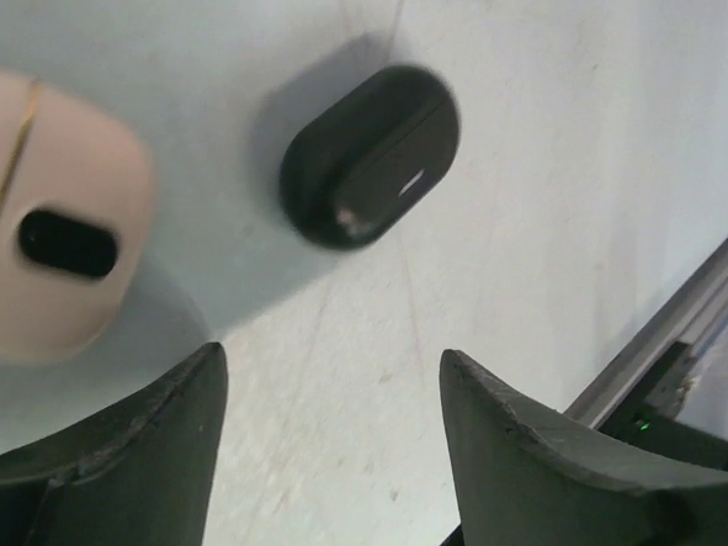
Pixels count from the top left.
Of the black pebble-like charging case seen at (368, 157) and the beige case seen at (6, 148), the lower depth value goes to the beige case.
The segment joining the black pebble-like charging case seen at (368, 157) and the beige case seen at (6, 148) has a length of 3.3 inches.
Width-wise, the black pebble-like charging case seen at (368, 157) comes in at 1.4 inches.
